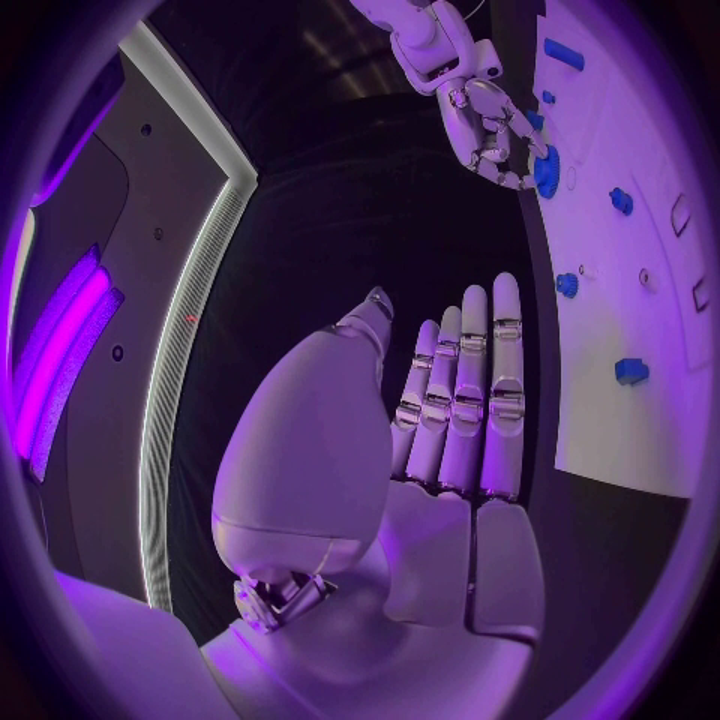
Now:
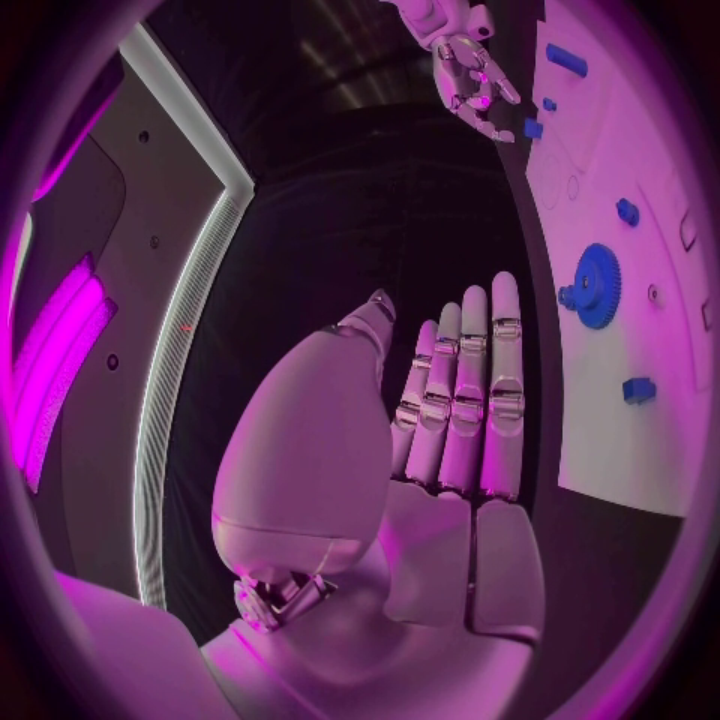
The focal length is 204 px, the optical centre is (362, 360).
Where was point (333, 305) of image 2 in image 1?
[336, 295]
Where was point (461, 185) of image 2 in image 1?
[464, 177]
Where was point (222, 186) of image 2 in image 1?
[225, 177]
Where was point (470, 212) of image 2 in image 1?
[473, 204]
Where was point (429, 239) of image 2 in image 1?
[432, 230]
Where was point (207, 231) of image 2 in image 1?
[210, 222]
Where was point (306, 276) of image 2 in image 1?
[310, 267]
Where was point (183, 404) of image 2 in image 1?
[188, 393]
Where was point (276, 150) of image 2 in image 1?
[279, 141]
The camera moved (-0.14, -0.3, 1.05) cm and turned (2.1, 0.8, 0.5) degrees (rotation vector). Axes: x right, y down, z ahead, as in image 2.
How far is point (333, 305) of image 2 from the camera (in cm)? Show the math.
In image 1: (336, 295)
Lens distortion: too large to triangulate
Estimated depth ≈ 71.7 cm
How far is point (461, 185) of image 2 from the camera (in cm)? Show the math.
In image 1: (464, 177)
Lens distortion: too large to triangulate
Estimated depth ≈ 68.2 cm
